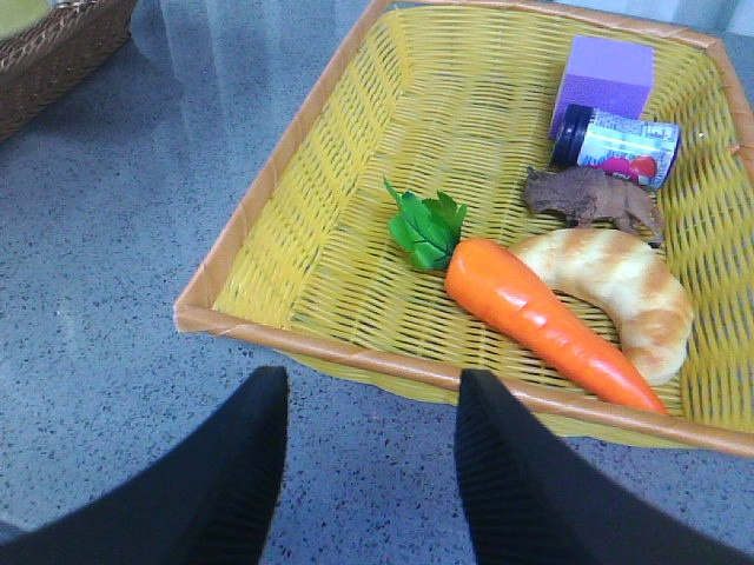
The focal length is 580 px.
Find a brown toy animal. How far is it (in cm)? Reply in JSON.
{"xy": [582, 193], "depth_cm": 38.4}
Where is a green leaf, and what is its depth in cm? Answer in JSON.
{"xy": [425, 228], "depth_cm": 34.5}
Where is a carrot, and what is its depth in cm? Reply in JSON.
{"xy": [490, 283], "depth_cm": 31.4}
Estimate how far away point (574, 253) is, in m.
0.335
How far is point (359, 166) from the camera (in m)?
0.414
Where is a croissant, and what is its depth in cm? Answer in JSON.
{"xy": [606, 267], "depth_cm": 32.6}
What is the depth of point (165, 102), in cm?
47.4
